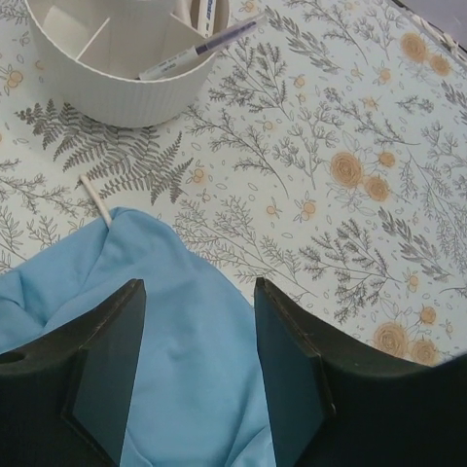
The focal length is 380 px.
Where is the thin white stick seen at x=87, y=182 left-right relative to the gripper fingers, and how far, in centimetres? Left 9.8 cm.
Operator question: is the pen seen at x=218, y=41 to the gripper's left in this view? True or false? False.
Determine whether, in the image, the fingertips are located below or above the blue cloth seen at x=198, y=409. Above.
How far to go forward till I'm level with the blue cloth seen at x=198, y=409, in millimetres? 10 mm.
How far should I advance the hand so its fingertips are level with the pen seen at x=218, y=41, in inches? 7.9 in.
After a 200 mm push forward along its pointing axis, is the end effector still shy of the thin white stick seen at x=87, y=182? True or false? False.
